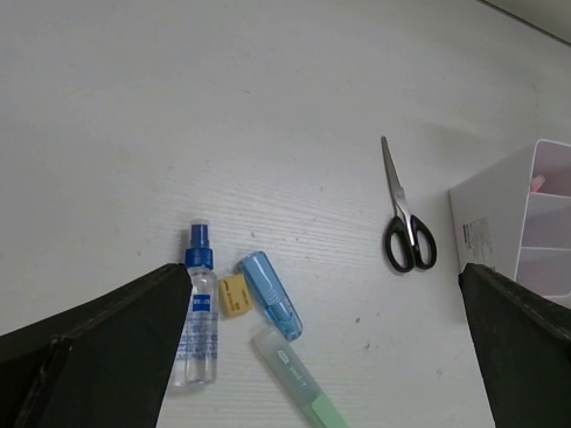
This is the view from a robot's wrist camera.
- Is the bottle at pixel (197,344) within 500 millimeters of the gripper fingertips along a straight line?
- Yes
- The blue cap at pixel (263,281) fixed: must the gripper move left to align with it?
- Yes
